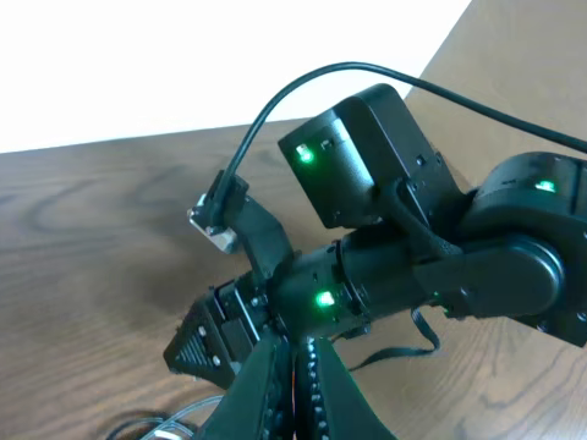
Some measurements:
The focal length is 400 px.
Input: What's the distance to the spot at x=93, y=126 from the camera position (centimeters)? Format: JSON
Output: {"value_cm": 49.9}
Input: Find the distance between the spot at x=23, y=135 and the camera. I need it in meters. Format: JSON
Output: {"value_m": 0.452}
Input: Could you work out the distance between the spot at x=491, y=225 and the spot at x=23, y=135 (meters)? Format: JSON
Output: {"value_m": 0.495}
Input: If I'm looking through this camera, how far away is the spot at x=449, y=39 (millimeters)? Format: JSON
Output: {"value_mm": 818}
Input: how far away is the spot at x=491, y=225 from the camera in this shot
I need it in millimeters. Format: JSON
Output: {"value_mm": 171}
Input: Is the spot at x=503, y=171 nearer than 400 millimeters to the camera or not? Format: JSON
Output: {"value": true}
